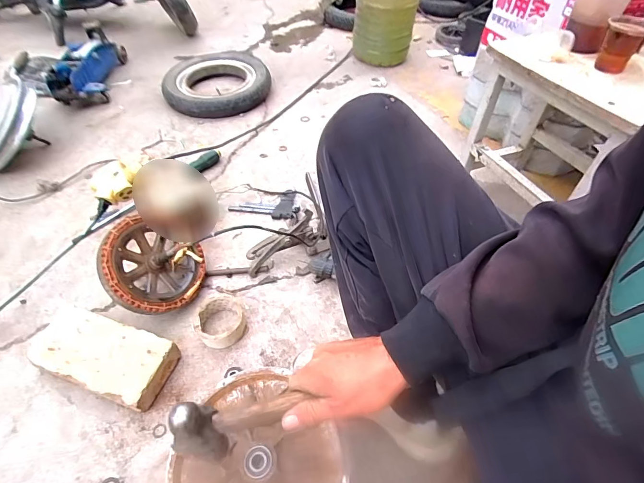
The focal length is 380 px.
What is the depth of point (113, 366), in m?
0.64
